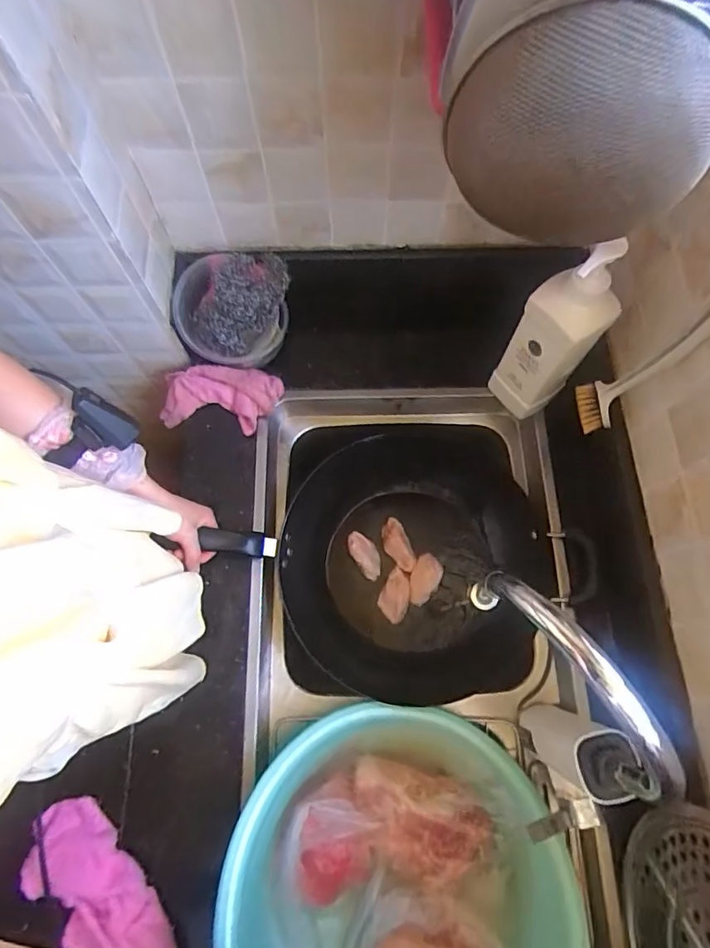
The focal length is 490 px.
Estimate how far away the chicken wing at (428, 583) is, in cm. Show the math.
Edge pixels: (434, 556), (413, 605)
True size ≈ 7.9 cm
Size in pixels = √((434 - 413)² + (605 - 556)²) = 53 px
Depth = focal length · true size / size in pixels = 490 · 7.9 / 53 = 73.0 cm
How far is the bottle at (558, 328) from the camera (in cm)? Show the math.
Edge pixels: (626, 239), (497, 400)
True size ≈ 24.8 cm
Size in pixels = √((626 - 497)² + (400 - 239)²) = 206 px
Depth = focal length · true size / size in pixels = 490 · 24.8 / 206 = 59.0 cm
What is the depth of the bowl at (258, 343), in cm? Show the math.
Edge pixels: (170, 312), (288, 312)
True size ≈ 16.5 cm
Size in pixels = 288 - 170 = 118 px
Depth = focal length · true size / size in pixels = 490 · 16.5 / 118 = 68.5 cm
